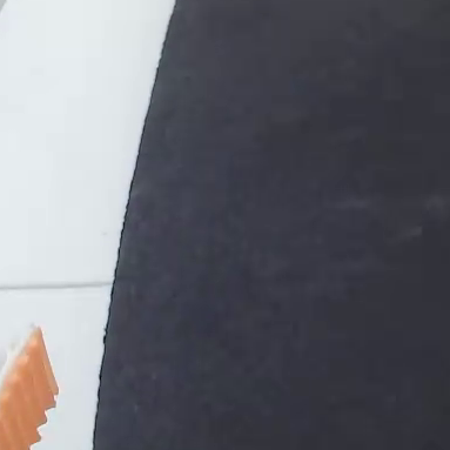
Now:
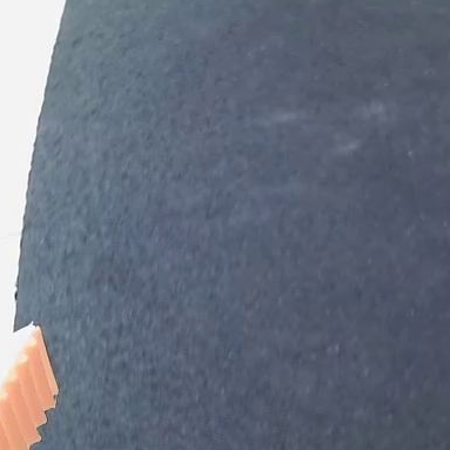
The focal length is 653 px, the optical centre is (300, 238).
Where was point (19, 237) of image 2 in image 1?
[110, 287]
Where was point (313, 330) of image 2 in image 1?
[372, 385]
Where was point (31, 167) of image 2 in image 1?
[123, 226]
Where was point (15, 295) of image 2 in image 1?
[104, 338]
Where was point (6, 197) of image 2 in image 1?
[98, 250]
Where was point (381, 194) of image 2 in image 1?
[436, 274]
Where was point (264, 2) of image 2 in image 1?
[342, 97]
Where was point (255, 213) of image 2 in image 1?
[329, 283]
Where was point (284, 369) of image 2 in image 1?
[346, 416]
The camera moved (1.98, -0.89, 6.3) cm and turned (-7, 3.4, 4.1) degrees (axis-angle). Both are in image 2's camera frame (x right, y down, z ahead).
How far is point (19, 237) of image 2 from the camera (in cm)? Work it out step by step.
Same point in image 1: (110, 287)
Lens distortion: too large to triangulate
Estimated depth ≈ 40.8 cm
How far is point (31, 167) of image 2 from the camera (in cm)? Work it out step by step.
Same point in image 1: (123, 226)
Lens distortion: too large to triangulate
Estimated depth ≈ 41.7 cm
